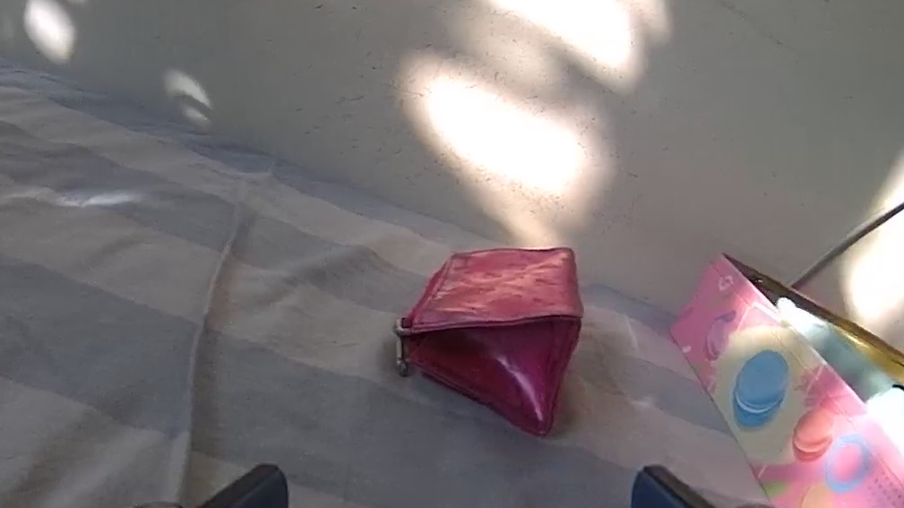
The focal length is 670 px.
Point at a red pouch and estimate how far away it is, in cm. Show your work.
Position in the image: (491, 329)
Edges: (417, 302), (572, 347)
Apparent size = √((572 - 417)² + (347 - 302)²) = 161 px
True size ≈ 6.6 cm
Depth = focal length · true size / apparent size = 670 · 6.6 / 161 = 27.5 cm
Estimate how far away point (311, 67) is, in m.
0.412
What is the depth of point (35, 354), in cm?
17.7
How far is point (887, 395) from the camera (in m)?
0.318
